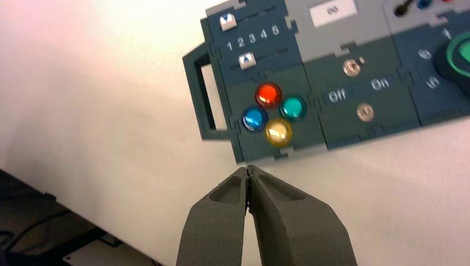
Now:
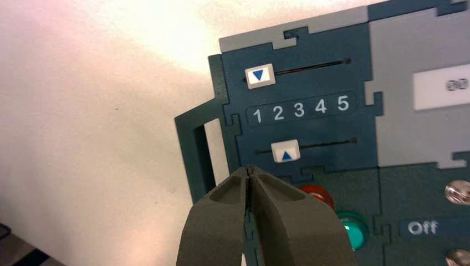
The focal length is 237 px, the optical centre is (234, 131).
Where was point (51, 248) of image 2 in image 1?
[85, 208]
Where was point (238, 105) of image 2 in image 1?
[218, 42]
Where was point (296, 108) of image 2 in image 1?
[250, 38]
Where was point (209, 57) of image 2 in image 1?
[201, 21]
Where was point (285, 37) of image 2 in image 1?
[239, 3]
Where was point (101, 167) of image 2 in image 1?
[131, 130]
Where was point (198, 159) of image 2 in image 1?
[197, 79]
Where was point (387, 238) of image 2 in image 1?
[318, 107]
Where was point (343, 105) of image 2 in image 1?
[276, 31]
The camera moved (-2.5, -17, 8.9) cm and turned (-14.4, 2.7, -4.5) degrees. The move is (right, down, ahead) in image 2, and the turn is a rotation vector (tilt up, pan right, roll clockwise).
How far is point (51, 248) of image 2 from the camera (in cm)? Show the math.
Match in image 1: (85, 208)
Lens distortion: small
Without the rotation = (85, 208) rotated by (14.4, -2.7, 4.5) degrees = (72, 135)
Disparity in y = 135 - 248 = -113 px
Pixels from centre = 135 - 131 = 4 px
Depth = (focal length * move down - pixels from centre * move ahead) / disparity = (237 * (-17) - 4 * 8.9) / (-113) = (-4029 - 35.6) / (-113) = -4064.6 / (-113) = 36.0 cm
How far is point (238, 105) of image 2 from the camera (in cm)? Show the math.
Match in image 1: (218, 42)
Lens distortion: small
Without the rotation = (218, 42) rotated by (14.4, -2.7, 4.5) degrees = (214, -37)
Disparity in y = -37 - 105 = -142 px
Pixels from centre = -37 - 131 = -168 px
Depth = (focal length * move down - pixels from centre * move ahead) / disparity = (237 * (-17) - (-168) * 8.9) / (-142) = (-4029 - (-1495.2)) / (-142) = -2533.8 / (-142) = 17.8 cm
